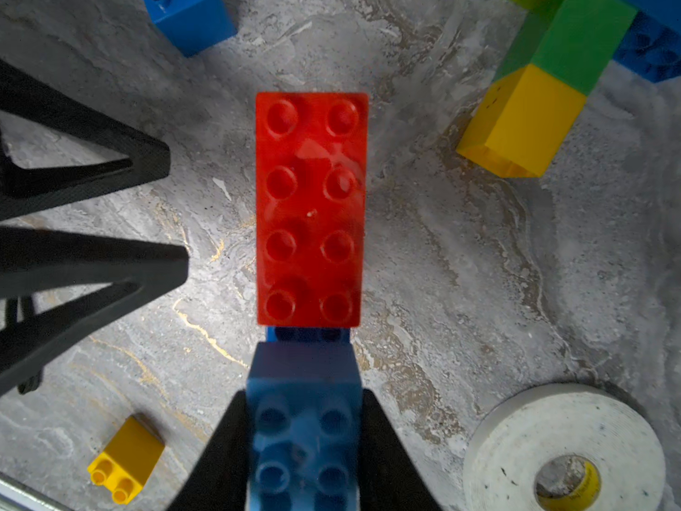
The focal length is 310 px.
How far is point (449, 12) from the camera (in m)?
0.17
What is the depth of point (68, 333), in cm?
9.4
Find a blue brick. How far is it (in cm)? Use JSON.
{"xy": [303, 446], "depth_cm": 8.4}
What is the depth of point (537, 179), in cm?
18.0
